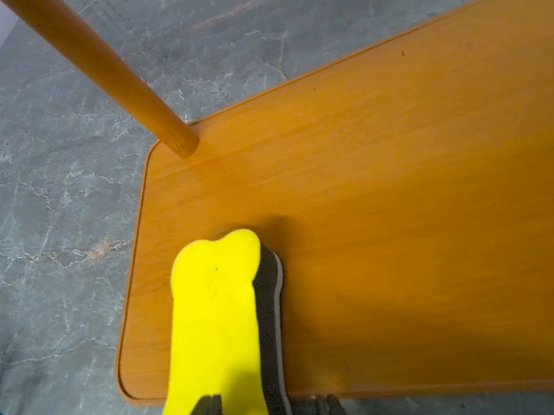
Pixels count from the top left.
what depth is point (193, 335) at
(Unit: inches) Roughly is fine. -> 4 inches, roughly.
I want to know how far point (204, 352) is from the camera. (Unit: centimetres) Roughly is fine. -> The depth is 11 centimetres.
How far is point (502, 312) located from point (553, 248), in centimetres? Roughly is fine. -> Best guess: 2 centimetres.
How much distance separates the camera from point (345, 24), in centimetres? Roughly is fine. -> Roughly 18 centimetres.
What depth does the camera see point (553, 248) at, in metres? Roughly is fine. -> That's 0.10 metres.
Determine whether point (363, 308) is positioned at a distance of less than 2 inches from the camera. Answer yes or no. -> No.
